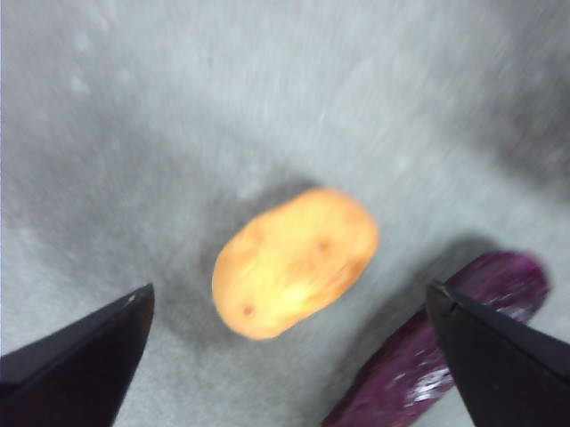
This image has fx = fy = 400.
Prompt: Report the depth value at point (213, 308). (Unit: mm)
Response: Somewhere near 252 mm.

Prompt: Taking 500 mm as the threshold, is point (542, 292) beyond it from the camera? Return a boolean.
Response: false

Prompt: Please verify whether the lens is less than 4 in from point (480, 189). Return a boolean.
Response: false

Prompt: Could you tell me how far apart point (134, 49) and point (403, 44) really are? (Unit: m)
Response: Just about 0.187 m.

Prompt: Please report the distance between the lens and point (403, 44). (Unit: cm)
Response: It's roughly 27.5 cm from the lens.

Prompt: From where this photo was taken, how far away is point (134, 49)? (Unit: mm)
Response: Roughly 285 mm.

